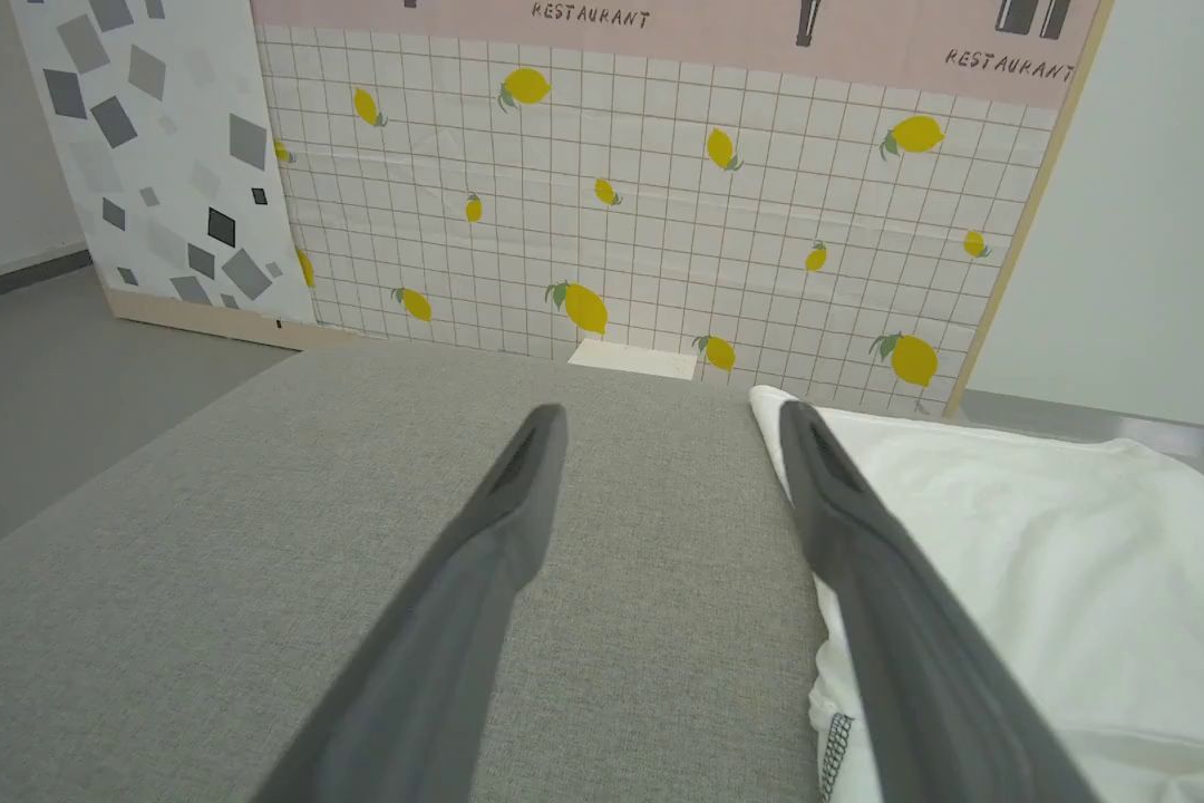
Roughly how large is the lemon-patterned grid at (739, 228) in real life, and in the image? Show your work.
True size ~ 124.7 cm
Edges: (284, 167), (1001, 263)
Size in pixels = sqrt((1001 - 284)**2 + (263 - 167)**2) = 723 px
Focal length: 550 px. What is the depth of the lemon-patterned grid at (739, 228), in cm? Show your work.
Depth = focal length * true size / size in pixels = 550 * 124.7 / 723 = 94.9 cm
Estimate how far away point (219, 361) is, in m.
1.138
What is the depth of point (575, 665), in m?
0.251
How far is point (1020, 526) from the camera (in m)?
0.348
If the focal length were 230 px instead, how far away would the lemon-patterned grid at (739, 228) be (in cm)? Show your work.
Depth = focal length * true size / size in pixels = 230 * 124.7 / 723 = 39.7 cm
